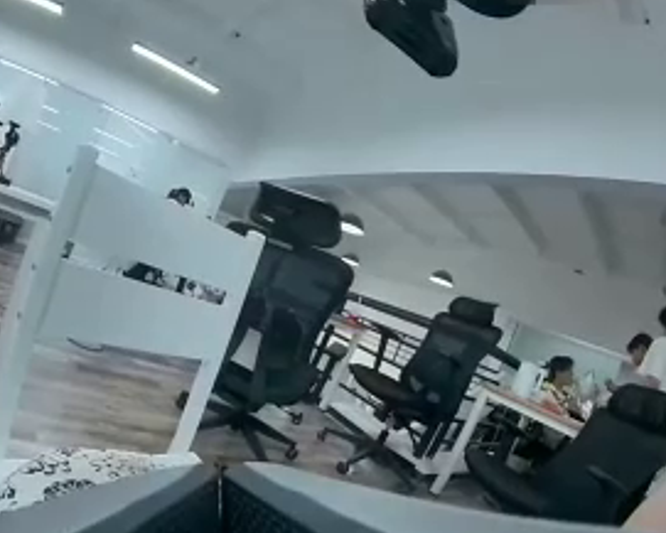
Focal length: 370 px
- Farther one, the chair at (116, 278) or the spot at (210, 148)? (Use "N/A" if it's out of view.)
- the spot at (210, 148)
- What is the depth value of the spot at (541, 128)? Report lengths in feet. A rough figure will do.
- 9 feet
